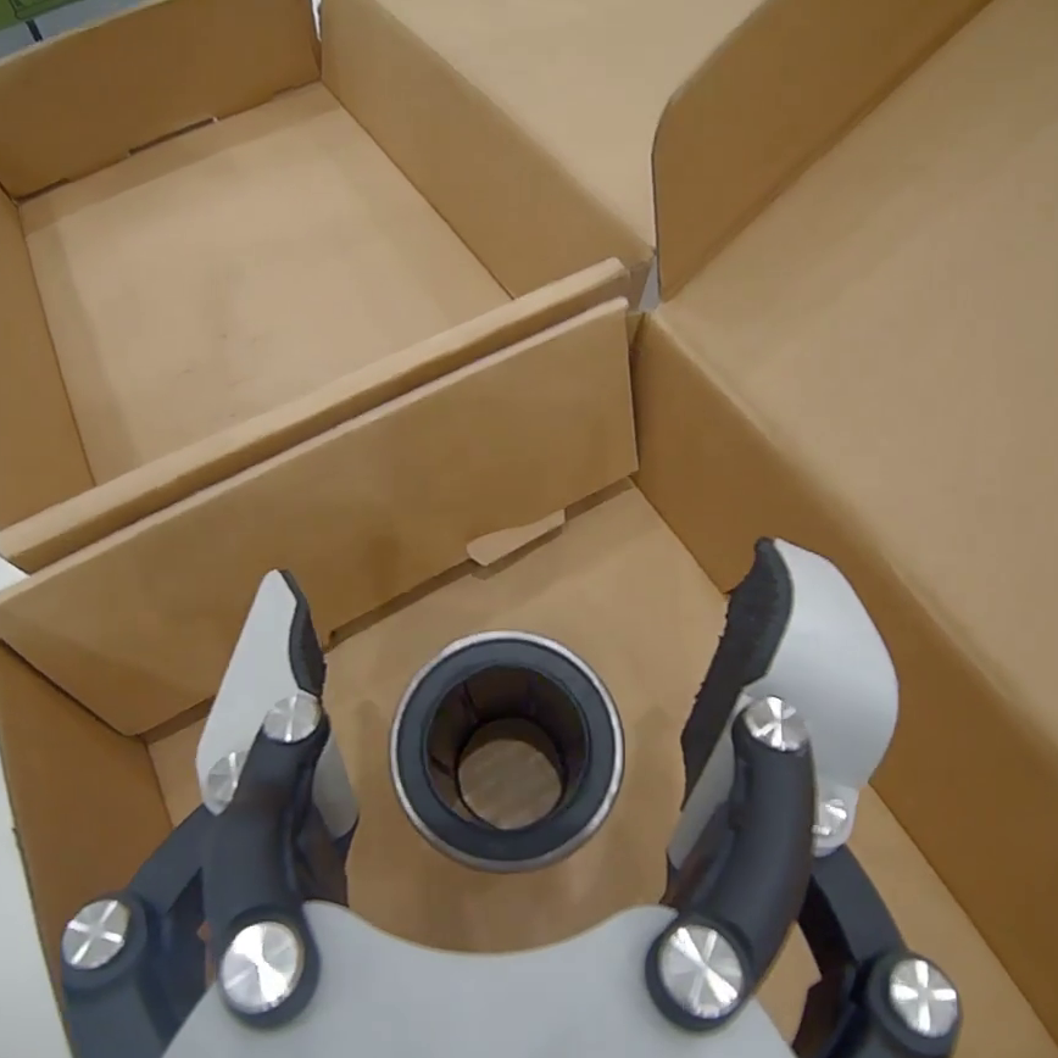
Measured side to side, is the cylindrical bearing located at (519, 697) larger than 8.6 centimeters? No.
What depth does the camera see the cardboard box located at (194, 263) at in cm? Roughly 28.9 centimeters.
